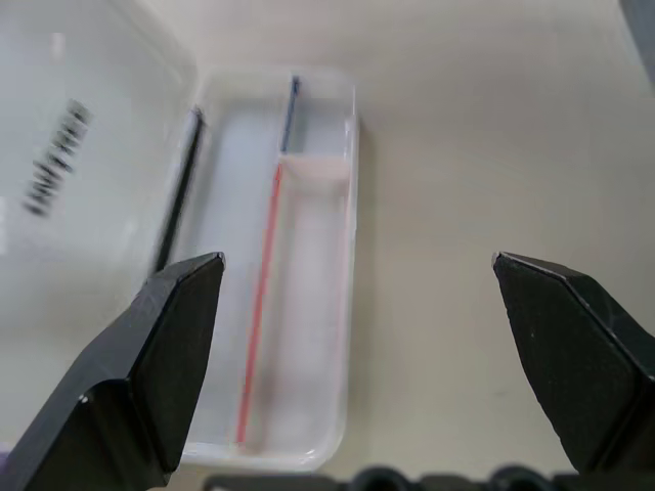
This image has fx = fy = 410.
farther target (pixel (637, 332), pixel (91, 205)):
Pixel (91, 205)
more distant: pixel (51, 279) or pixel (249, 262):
Pixel (249, 262)
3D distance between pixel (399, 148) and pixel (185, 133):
11 cm
